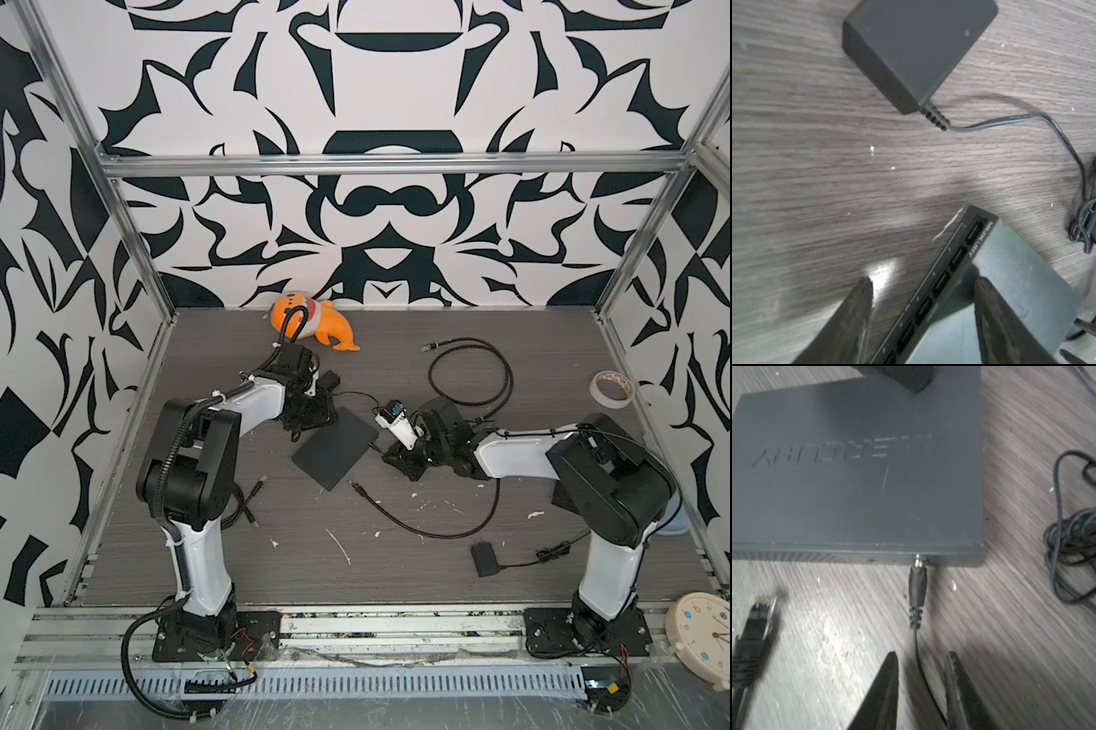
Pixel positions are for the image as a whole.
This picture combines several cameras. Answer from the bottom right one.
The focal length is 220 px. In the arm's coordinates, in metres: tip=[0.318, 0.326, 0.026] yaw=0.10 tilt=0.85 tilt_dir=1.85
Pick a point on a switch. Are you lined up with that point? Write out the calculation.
Switch: pixel (843, 475)
Going straight down, the gripper lands at: (925, 658)
Gap right in the image ≈ -0.039 m
Gap up in the image ≈ 0.084 m
Image right, in the arm's axes = (cos(yaw), sin(yaw)) = (cos(0.10), sin(0.10)) = (0.995, 0.100)
Image up, in the arm's axes = (-sin(yaw), cos(yaw)) = (-0.100, 0.995)
Move = gap right · image right + gap up · image up = -0.039 · (0.995, 0.100) + 0.084 · (-0.100, 0.995) = (-0.047, 0.080) m
Target = tip + move = (0.318, 0.326) + (-0.047, 0.080) = (0.271, 0.406) m
Length of the move = √((-0.047)² + 0.080²) = 0.093 m
Lined up (within 0.02 m)? 0.093 ≥ 0.02, so no
